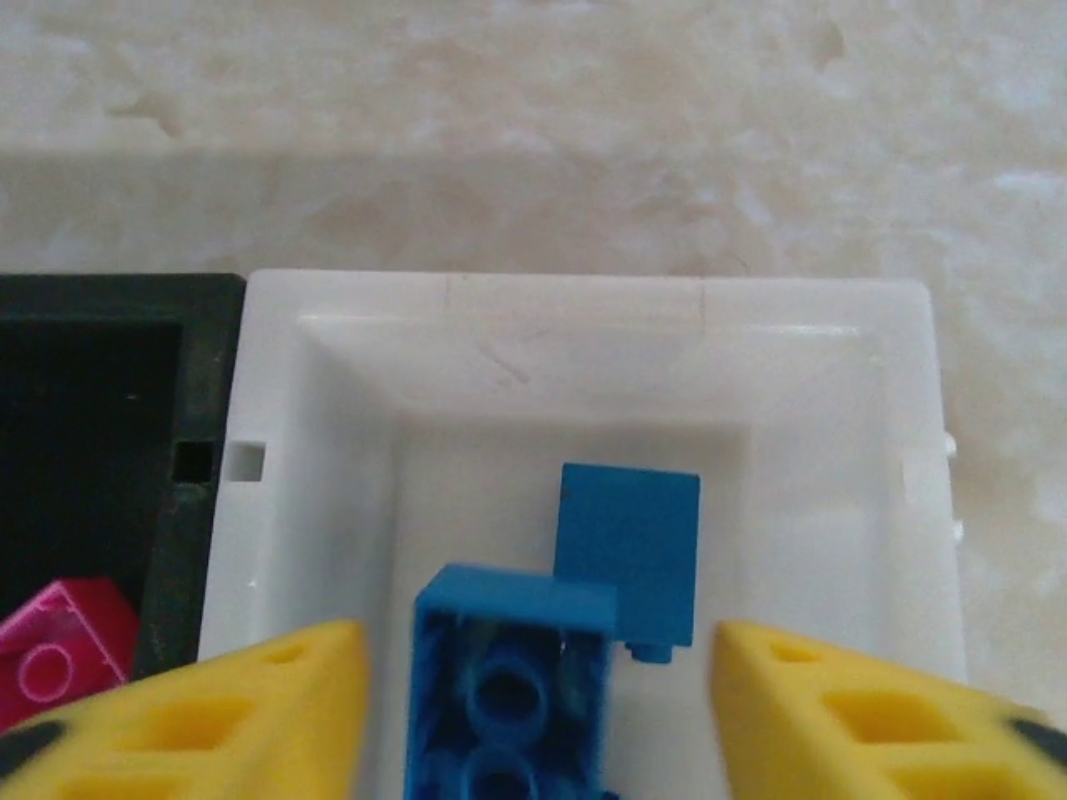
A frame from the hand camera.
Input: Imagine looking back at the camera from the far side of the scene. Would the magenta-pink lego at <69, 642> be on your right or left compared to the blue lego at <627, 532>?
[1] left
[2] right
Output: [2] right
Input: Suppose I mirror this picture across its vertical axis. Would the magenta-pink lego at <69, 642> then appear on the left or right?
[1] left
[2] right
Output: [2] right
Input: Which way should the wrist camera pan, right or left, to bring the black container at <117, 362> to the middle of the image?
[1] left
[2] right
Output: [1] left
